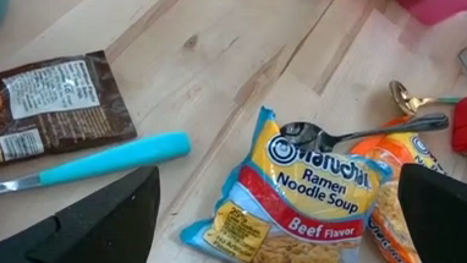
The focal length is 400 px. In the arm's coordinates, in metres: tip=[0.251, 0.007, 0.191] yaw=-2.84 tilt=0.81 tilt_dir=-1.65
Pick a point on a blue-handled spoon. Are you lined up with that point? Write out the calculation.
Blue-handled spoon: at (45, 181)
Where the gripper would land if lowered straight down: (158, 238)
Gap right in the picture ≈ -0.080 m
Gap up in the picture ≈ 0.033 m
Picture right, in the arm's axes = (cos(yaw), sin(yaw)) = (cos(-2.84), sin(-2.84)) = (-0.955, -0.297)
Picture up, in the arm's axes = (-sin(yaw), cos(yaw)) = (0.297, -0.955)
Move = gap right × picture right + gap up × picture up = -0.080 × (-0.955, -0.297) + 0.033 × (0.297, -0.955) = (0.086, -0.008) m
Target = tip + move = (0.251, 0.007) + (0.086, -0.008) = (0.337, -0.001) m
Distance to move = √(0.086² + (-0.008)²) = 0.086 m
Lined up (within 0.02 m)? 0.086 ≥ 0.02, so no
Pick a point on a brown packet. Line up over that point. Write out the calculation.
Brown packet: at (28, 108)
Where the gripper would land if lowered straight down: (158, 238)
Gap right in the picture ≈ -0.099 m
Gap up in the picture ≈ 0.082 m
Picture right, in the arm's axes = (cos(yaw), sin(yaw)) = (cos(-2.84), sin(-2.84)) = (-0.955, -0.297)
Picture up, in the arm's axes = (-sin(yaw), cos(yaw)) = (0.297, -0.955)
Move = gap right × picture right + gap up × picture up = -0.099 × (-0.955, -0.297) + 0.082 × (0.297, -0.955) = (0.119, -0.049) m
Target = tip + move = (0.251, 0.007) + (0.119, -0.049) = (0.370, -0.042) m
Distance to move = √(0.119² + (-0.049)²) = 0.129 m
Already lined up (within 0.02 m)? 0.129 ≥ 0.02, so no
